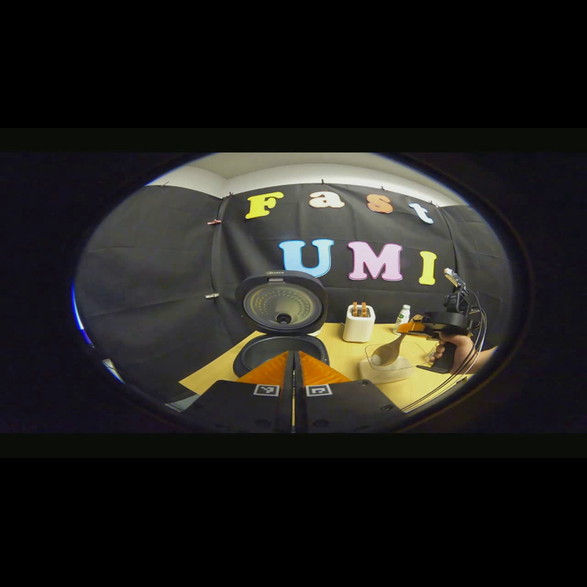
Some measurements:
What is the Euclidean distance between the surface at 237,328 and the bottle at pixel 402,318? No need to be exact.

Roughly 1192 mm.

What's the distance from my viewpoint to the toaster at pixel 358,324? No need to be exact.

Roughly 589 mm.

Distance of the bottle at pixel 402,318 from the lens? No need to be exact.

Roughly 584 mm.

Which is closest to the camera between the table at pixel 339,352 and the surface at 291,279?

The surface at 291,279.

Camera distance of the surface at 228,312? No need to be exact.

Roughly 1113 mm.

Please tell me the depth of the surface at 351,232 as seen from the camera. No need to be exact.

Roughly 772 mm.

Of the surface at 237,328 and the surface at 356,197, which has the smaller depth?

The surface at 356,197.

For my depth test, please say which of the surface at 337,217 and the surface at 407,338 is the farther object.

The surface at 337,217.

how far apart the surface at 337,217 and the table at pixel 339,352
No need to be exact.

Roughly 867 mm.

